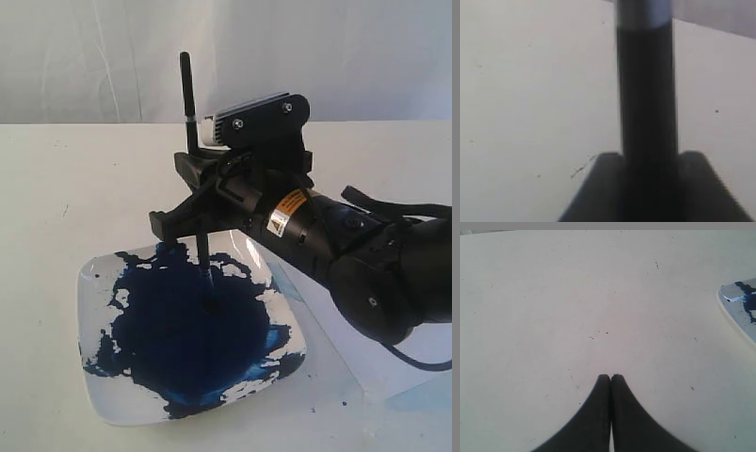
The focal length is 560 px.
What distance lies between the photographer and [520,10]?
75.5cm

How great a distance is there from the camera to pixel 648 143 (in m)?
0.099

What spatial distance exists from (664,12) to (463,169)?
413mm

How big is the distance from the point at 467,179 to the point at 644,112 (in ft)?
1.293

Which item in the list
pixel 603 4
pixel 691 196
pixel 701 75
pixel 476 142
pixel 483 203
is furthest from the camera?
pixel 603 4

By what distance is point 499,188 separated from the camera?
455mm

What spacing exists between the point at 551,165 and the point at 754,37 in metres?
0.385

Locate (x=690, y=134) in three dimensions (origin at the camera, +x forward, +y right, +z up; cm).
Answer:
(48.3, 7.1, -2.0)

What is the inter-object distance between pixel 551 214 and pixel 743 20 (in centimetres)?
43.0

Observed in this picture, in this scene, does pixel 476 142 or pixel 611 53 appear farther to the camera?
pixel 611 53

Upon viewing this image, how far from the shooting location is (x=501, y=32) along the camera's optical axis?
702mm

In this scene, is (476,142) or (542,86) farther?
(542,86)

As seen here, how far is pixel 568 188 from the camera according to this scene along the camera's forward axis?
0.445 metres

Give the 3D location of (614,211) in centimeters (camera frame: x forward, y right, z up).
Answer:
(9.6, 0.1, -1.7)

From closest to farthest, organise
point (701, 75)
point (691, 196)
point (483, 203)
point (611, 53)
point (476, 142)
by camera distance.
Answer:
point (691, 196), point (483, 203), point (476, 142), point (701, 75), point (611, 53)

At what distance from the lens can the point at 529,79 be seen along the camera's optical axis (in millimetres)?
594

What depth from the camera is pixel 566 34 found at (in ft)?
2.218

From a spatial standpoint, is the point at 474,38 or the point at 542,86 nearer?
the point at 542,86

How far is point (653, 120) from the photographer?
9.7 cm

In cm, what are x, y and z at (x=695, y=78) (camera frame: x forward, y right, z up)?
(55.9, 8.9, 3.3)

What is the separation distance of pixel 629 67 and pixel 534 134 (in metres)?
0.422

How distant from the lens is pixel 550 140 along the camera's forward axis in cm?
49.9

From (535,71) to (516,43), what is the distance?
0.080 metres
